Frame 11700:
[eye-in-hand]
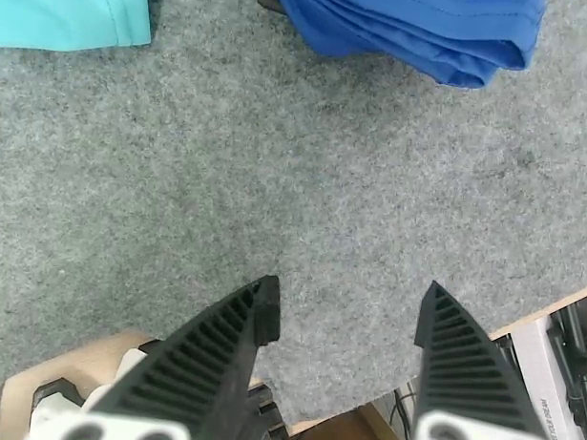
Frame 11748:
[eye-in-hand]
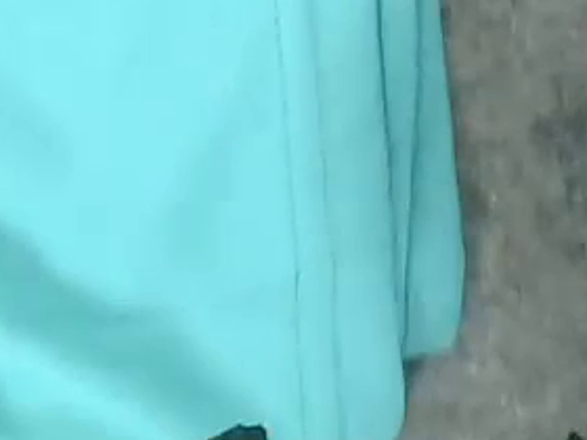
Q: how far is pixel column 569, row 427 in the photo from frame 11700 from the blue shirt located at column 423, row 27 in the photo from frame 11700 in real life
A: Roughly 1176 millimetres in a straight line.
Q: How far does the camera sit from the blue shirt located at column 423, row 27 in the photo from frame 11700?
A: Depth: 192 millimetres.
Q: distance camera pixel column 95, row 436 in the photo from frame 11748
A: I'd say 186 millimetres.
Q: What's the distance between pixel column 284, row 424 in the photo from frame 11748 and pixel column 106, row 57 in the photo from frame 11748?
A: About 78 millimetres apart.
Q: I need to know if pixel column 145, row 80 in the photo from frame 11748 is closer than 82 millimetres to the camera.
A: no
